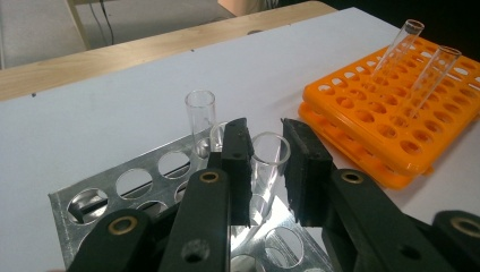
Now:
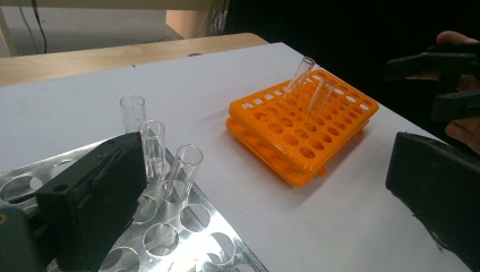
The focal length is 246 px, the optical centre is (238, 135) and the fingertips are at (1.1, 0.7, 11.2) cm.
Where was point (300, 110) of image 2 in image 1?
[394, 91]
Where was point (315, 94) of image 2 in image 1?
[425, 69]
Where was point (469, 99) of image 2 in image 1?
out of view
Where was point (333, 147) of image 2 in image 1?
[446, 139]
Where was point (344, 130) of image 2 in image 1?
[459, 115]
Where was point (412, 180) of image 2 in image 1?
out of view
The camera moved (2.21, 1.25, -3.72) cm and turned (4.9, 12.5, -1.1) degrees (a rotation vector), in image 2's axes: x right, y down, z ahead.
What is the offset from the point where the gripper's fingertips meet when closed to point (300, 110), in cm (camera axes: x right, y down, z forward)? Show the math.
Same point in image 1: (394, 91)
Lens distortion: small
With the camera's turn undone = (394, 91) rotated by (-4.9, -12.5, 1.1) degrees = (326, 118)
Shift in x = 326 - 300 = 26 px
Pixels from centre = 326 - 238 = 88 px
Depth = (focal length · move right - pixels from centre · move ahead) / shift = (246 · 2.21 - 88 · (-3.72)) / 26 = (543.66 - (-327.36)) / 26 = 871.02 / 26 = 33.5 cm
Right of the camera = (x - centre x) · depth / focal length = (300 - 238) · 33.5 / 246 = 8.4 cm
Down from the camera = (y - centre y) · depth / focal length = (110 - 135) · 33.5 / 246 = -3.4 cm
Offset = (right, down, depth) - fingertips = (8.4, -3.4, 33.5) - (1.1, 0.7, 11.2) = (7.3, -4.1, 22.3) cm
Is that point where the fingertips would close? no
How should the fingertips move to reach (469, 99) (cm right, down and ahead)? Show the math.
Same point in image 1: out of view, so can't triangulate
Depth by eye ≈ 19.8 cm
Right of the camera ≈ 18.8 cm
Down from the camera ≈ -2.9 cm
Offset = (right, down, depth) - fingertips = (18.8, -2.9, 19.8) - (1.1, 0.7, 11.2) = (17.7, -3.6, 8.6) cm
Is that point where the fingertips would close? no
